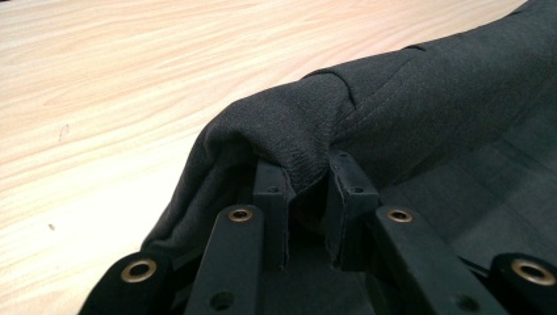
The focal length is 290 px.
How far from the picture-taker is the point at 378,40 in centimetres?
33.0

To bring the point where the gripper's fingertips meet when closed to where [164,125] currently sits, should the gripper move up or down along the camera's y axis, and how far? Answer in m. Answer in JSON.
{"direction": "up", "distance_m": 0.035}

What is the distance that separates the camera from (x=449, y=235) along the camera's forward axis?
19.5 centimetres

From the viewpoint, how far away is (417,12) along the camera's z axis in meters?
0.370

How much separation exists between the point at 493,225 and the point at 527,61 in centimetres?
11.2

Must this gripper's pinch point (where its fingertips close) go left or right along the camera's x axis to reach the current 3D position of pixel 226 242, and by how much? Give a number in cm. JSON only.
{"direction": "left", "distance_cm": 2.1}

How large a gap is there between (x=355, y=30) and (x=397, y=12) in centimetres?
7.9

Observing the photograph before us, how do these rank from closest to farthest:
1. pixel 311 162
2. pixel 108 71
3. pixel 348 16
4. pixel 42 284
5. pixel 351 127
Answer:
pixel 311 162 < pixel 351 127 < pixel 42 284 < pixel 108 71 < pixel 348 16

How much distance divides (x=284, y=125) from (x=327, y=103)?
0.028 metres

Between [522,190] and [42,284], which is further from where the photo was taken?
[522,190]

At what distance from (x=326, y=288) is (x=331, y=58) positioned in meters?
0.229

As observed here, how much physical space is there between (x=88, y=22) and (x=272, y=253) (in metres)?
0.353

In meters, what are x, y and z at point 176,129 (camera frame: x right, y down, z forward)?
(-0.086, -0.024, 0.239)

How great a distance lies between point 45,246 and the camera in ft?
0.594

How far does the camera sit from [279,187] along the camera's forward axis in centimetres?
8.2

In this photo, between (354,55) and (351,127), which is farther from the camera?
(354,55)

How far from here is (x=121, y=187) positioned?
20.7 cm

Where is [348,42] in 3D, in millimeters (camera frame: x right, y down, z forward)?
(79, -131, 322)

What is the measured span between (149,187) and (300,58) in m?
0.196

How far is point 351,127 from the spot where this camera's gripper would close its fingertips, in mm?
35

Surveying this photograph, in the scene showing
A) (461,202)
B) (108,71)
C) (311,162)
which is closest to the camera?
(311,162)

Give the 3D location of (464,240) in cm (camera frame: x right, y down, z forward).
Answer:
(12.8, 5.7, 19.4)

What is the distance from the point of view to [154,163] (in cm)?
22.0

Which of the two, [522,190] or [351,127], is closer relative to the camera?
[351,127]

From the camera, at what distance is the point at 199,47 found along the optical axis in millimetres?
299

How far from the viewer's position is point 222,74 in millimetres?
279

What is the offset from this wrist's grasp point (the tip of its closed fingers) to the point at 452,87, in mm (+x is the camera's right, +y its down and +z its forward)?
(90, -48, 48)
